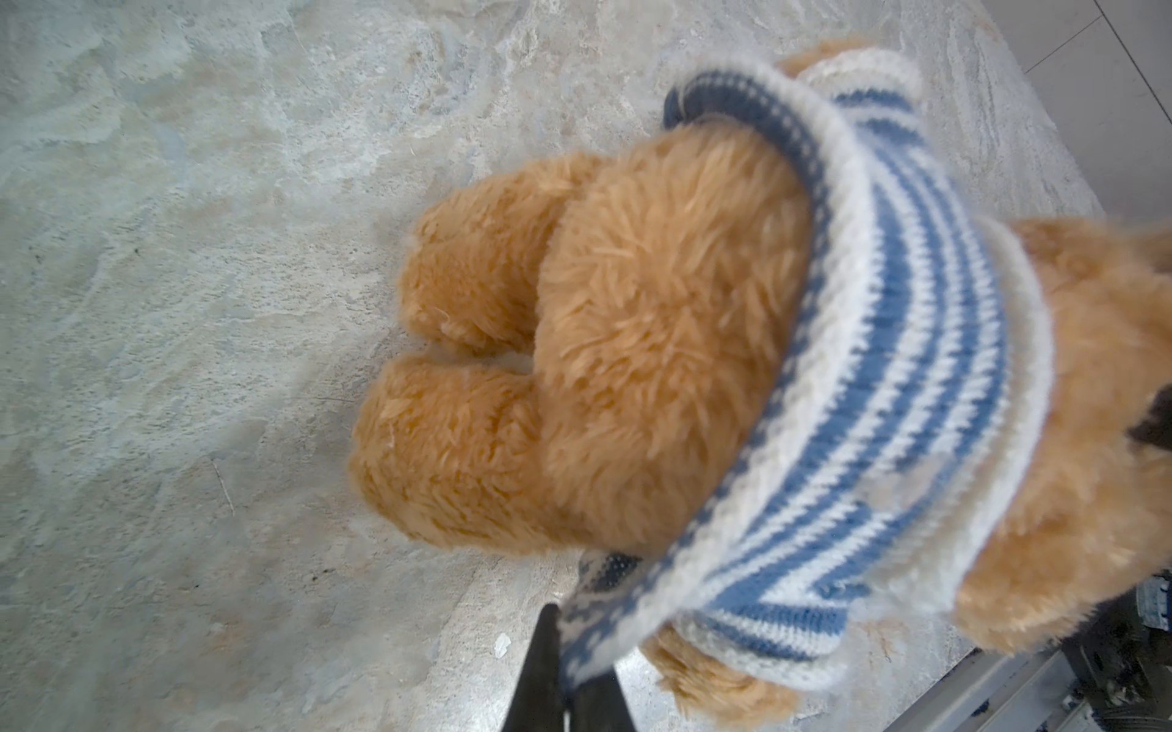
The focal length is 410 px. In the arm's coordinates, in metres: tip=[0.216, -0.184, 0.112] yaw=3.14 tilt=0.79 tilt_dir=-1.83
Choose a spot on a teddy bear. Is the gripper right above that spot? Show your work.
Teddy bear: at (677, 270)
Where the gripper would land: (504, 572)
Gap right in the picture ≈ 0.010 m
Gap up in the picture ≈ 0.061 m
Picture right, in the arm's axes = (cos(yaw), sin(yaw)) = (cos(3.14), sin(3.14)) = (-1.000, 0.002)
Picture up, in the arm's axes = (-sin(yaw), cos(yaw)) = (-0.002, -1.000)
Move = gap right × picture right + gap up × picture up = 0.010 × (-1.000, 0.002) + 0.061 × (-0.002, -1.000) = (-0.010, -0.061) m
Goal = tip + move = (0.216, -0.184) + (-0.010, -0.061) = (0.206, -0.245) m
Length of the move = √((-0.010)² + (-0.061)²) = 0.062 m
Lined up (within 0.02 m)? 0.062 ≥ 0.02, so no
